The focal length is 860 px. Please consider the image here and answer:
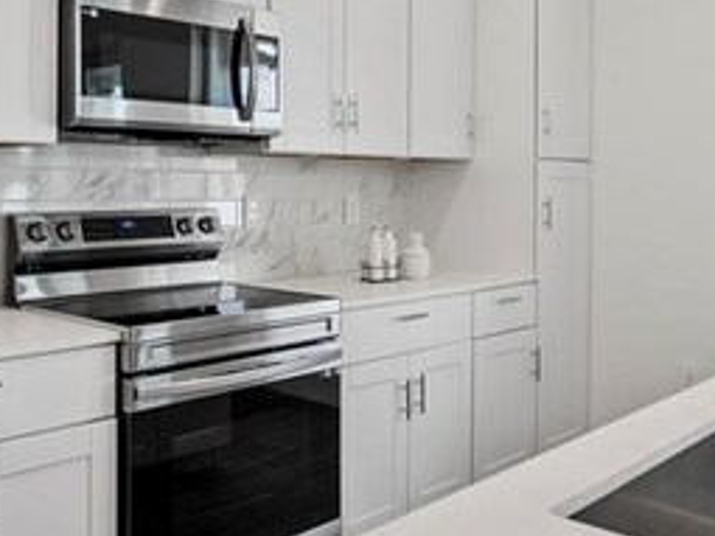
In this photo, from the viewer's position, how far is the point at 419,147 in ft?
11.3

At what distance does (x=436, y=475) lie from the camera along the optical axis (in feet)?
10.4

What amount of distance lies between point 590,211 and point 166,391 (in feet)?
7.60

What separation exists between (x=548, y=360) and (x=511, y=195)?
0.70m

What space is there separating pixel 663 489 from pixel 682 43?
271 centimetres

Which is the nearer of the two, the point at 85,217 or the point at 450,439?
the point at 85,217

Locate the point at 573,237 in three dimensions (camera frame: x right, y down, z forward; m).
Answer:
(0.91, -0.14, 3.75)

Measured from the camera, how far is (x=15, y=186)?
247 centimetres

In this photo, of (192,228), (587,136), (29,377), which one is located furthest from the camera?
(587,136)

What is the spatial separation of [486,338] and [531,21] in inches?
51.8

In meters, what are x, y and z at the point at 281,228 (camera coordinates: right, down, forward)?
(-0.31, -0.16, 3.35)

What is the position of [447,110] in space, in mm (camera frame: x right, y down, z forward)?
(366, -665, 3575)

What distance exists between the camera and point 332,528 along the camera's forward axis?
8.96 feet

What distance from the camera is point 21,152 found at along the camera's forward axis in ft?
8.11

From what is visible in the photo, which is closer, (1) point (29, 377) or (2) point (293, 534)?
(1) point (29, 377)

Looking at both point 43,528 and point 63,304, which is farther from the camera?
point 63,304

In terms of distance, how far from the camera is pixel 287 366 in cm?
249

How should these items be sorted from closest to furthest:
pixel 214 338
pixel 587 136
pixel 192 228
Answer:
pixel 214 338
pixel 192 228
pixel 587 136

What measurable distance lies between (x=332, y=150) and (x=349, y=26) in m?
0.47

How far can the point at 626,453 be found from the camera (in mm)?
1272

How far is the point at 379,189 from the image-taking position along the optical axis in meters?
3.79

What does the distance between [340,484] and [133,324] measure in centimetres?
97

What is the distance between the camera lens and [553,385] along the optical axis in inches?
147
